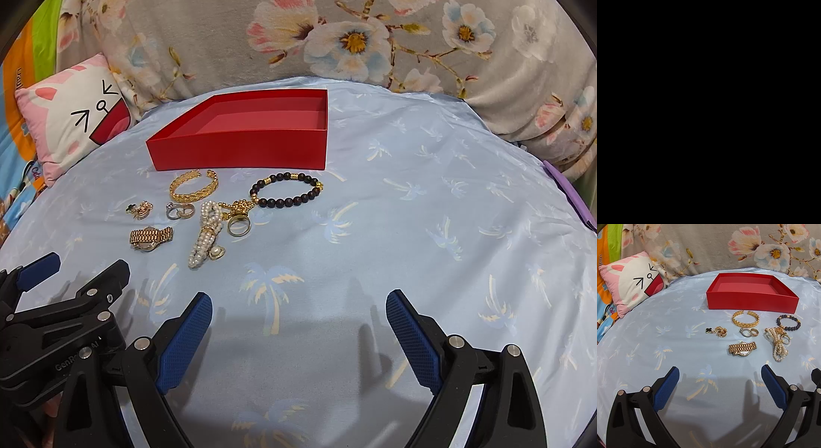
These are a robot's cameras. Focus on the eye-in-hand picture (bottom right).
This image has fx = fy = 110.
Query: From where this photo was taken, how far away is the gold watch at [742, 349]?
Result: 6.0in
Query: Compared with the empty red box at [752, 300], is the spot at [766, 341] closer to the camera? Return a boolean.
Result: True
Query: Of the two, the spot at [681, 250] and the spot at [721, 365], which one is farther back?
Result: The spot at [681, 250]
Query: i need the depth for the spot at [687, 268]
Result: 21.0in
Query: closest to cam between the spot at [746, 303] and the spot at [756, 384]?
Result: The spot at [756, 384]
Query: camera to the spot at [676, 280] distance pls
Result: 22.9in
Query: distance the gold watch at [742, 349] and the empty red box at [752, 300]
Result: 5.1in
